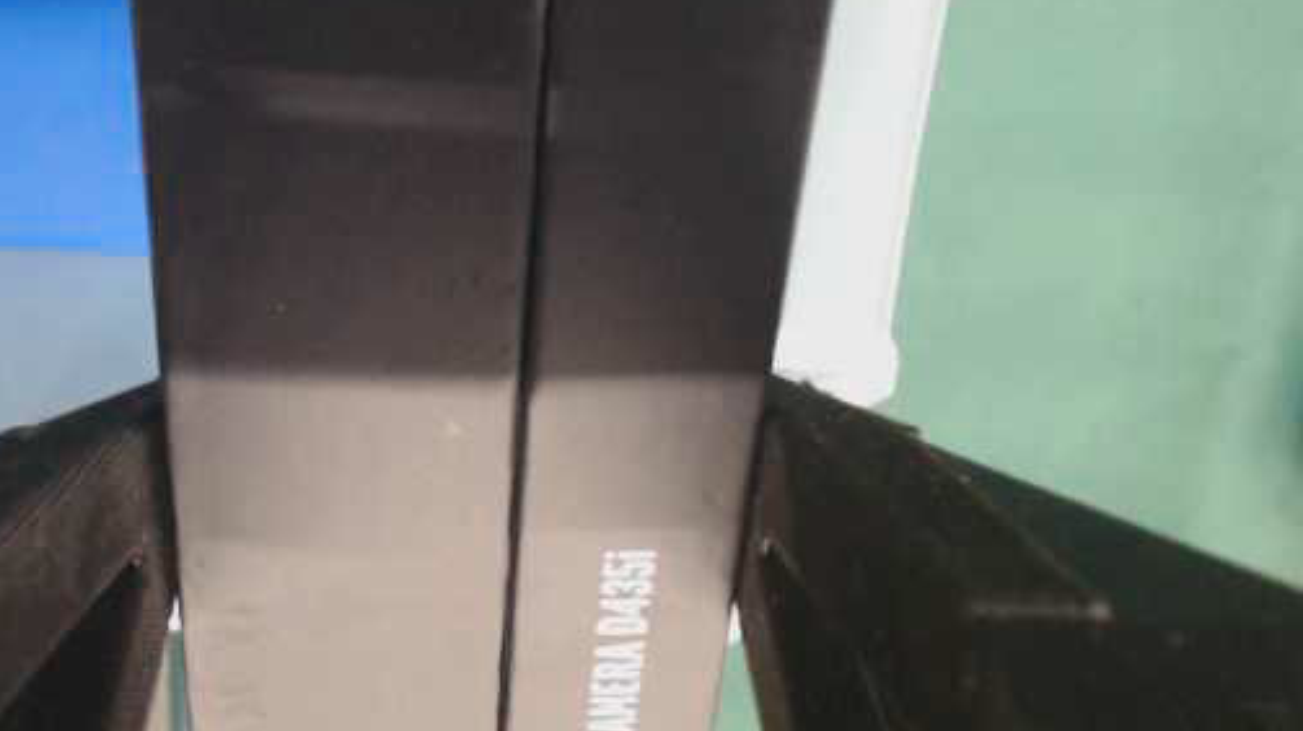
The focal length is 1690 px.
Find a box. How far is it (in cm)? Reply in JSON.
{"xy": [475, 104], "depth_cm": 12.7}
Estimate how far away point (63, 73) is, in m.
0.407
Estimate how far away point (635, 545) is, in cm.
15.3
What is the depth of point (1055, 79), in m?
0.442
